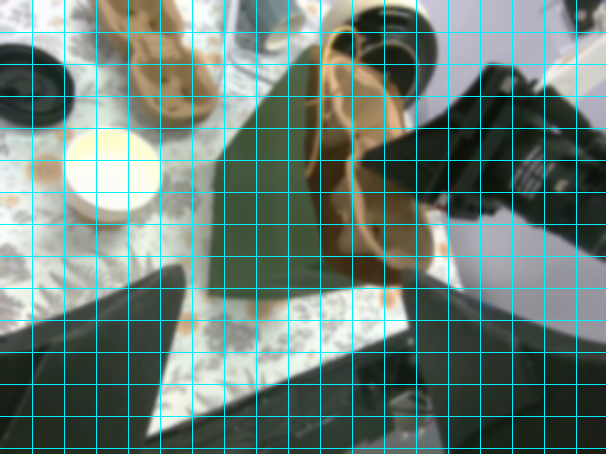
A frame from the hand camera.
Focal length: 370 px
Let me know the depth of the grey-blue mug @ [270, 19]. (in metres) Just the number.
0.586
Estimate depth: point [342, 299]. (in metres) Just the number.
0.629
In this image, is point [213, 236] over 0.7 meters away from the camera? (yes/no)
no
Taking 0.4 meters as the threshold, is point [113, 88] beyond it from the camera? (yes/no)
yes
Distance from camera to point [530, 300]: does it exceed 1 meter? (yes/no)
no
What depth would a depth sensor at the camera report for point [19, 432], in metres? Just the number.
0.064
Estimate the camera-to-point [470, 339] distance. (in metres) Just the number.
0.092
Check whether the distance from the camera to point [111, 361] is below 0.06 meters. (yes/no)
no
